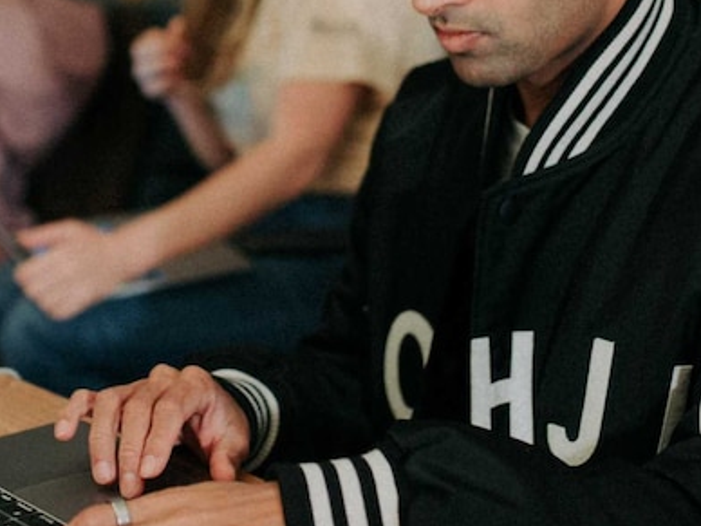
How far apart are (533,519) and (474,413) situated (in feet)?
1.05

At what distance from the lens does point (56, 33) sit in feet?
8.44

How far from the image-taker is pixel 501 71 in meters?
1.16

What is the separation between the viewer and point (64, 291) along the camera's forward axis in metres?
1.94

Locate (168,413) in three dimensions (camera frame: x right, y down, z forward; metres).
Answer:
(-0.12, 0.10, 1.03)

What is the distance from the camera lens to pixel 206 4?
231cm

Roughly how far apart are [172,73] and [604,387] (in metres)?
1.36

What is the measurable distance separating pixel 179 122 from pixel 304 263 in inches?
19.6

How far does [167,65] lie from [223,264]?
0.44m

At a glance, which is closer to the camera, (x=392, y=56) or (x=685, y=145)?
(x=685, y=145)

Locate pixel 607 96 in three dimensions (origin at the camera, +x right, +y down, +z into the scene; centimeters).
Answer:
(19, -12, 115)

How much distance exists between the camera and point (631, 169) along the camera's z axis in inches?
44.7

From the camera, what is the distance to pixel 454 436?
0.87 metres

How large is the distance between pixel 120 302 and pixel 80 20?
0.76 m

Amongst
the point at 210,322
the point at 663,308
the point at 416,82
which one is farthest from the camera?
the point at 210,322

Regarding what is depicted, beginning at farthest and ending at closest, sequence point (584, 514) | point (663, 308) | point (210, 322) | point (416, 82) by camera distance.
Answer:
point (210, 322), point (416, 82), point (663, 308), point (584, 514)

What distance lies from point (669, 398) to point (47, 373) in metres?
1.20

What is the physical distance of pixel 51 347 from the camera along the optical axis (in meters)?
2.08

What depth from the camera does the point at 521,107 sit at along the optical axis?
129 cm

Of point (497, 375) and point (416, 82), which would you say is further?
point (416, 82)

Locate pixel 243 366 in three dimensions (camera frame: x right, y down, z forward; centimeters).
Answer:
(-8, 8, 120)

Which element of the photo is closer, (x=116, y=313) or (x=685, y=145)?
(x=685, y=145)

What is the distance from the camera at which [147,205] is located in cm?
253
